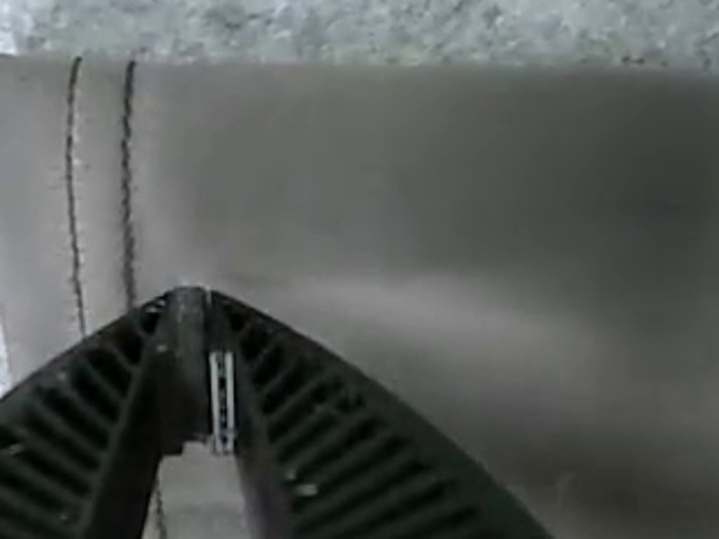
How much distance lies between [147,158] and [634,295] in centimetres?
6.9

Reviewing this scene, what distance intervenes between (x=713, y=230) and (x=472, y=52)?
0.133 ft

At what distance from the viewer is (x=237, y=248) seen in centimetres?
13.8

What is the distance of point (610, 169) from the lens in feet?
0.452

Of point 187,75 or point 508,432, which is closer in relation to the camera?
point 187,75

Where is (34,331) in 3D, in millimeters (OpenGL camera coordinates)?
(-46, -9, -143)

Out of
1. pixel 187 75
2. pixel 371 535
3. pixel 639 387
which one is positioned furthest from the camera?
pixel 639 387

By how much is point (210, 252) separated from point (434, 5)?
0.145 ft

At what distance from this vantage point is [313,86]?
130 millimetres

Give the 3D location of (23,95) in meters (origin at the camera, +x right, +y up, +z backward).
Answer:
(-0.043, 0.022, -0.127)

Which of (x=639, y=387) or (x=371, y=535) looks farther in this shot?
(x=639, y=387)

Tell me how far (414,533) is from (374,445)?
0.012 m

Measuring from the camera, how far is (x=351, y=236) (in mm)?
139

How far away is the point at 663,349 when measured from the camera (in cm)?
15.0

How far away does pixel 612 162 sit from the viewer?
0.138 meters

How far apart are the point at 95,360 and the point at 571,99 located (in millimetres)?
68

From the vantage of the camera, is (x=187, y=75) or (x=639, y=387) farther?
(x=639, y=387)

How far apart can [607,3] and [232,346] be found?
0.065 metres

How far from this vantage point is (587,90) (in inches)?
5.28

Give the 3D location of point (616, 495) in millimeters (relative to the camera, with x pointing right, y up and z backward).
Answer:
(37, -32, -160)

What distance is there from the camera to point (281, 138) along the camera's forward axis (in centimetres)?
13.1

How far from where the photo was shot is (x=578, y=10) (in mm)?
132

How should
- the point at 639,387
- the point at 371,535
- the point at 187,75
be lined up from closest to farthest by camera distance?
1. the point at 371,535
2. the point at 187,75
3. the point at 639,387
